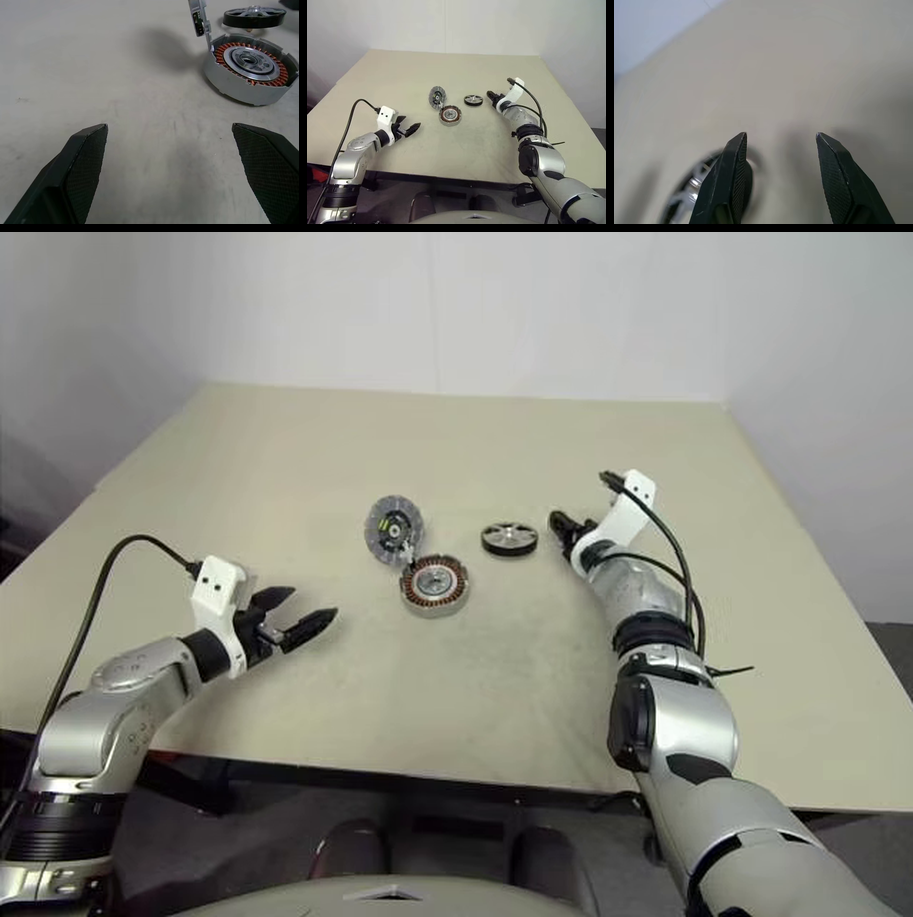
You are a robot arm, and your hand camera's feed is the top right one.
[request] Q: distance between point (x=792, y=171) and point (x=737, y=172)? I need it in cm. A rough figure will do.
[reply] 4 cm
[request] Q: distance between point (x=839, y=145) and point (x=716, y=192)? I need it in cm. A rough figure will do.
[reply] 6 cm
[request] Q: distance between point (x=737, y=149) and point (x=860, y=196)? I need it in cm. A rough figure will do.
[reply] 5 cm
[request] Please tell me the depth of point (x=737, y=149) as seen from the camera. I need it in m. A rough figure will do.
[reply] 0.08 m
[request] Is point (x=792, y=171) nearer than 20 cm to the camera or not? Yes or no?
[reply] yes
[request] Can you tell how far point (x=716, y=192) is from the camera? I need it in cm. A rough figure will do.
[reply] 6 cm
